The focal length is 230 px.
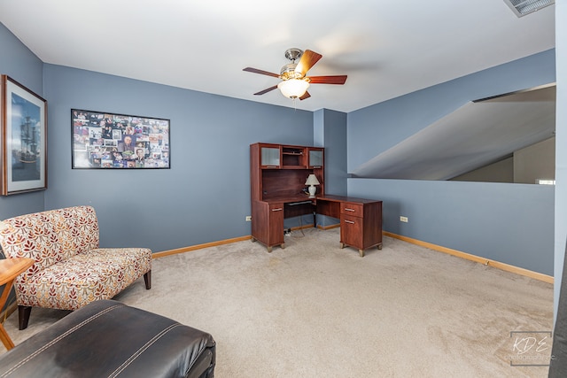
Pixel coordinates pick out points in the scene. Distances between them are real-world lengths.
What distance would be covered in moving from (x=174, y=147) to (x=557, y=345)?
383 centimetres

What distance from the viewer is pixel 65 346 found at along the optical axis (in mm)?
1003

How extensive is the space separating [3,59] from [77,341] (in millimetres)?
2568

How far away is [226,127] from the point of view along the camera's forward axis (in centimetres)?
383

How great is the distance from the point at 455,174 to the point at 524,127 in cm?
229

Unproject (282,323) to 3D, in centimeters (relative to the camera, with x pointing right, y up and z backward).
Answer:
(-1, -110, -187)

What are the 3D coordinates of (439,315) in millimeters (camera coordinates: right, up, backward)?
(1333, -1080, -1947)

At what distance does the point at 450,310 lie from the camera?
6.61 feet

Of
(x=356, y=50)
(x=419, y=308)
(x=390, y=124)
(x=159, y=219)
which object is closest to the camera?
(x=419, y=308)

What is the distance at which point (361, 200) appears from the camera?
3.55 metres

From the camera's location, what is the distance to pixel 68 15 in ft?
6.19

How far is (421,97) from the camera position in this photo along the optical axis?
361cm

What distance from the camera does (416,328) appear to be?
5.87 ft

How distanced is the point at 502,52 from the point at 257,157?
3.27m

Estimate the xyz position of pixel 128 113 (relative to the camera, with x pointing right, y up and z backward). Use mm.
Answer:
(-2096, 1015, -3080)

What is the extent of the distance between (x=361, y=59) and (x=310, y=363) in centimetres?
294

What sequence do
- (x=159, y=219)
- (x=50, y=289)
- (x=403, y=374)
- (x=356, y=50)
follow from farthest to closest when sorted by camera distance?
(x=159, y=219), (x=356, y=50), (x=50, y=289), (x=403, y=374)

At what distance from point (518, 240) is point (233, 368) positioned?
11.3 ft

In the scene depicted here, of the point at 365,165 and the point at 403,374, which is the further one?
the point at 365,165

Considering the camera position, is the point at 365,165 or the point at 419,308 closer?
the point at 419,308

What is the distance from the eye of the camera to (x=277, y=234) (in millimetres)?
3584

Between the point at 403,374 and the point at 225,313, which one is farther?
the point at 225,313

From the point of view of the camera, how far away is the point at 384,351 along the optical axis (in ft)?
5.16
